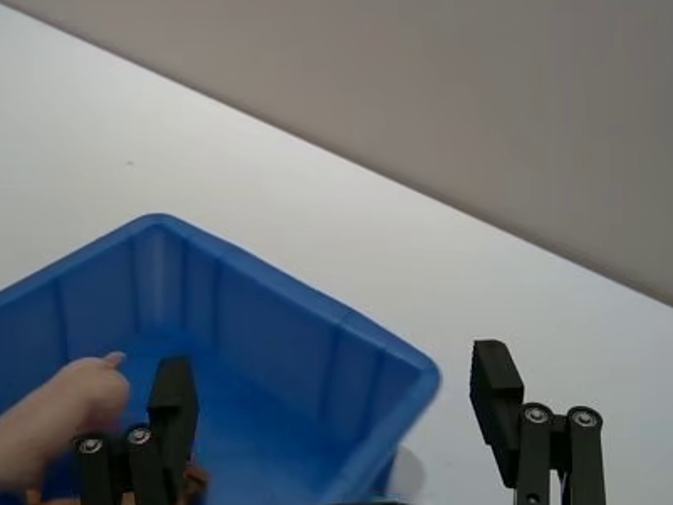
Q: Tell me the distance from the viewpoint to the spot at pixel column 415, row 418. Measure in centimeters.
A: About 27cm from the camera.
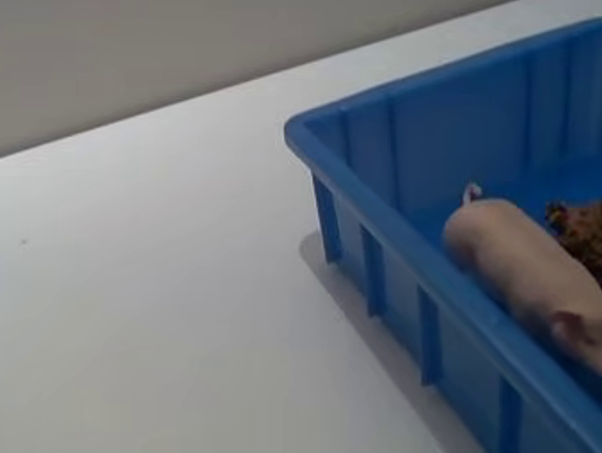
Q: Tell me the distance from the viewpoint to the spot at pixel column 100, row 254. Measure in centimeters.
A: About 39cm from the camera.
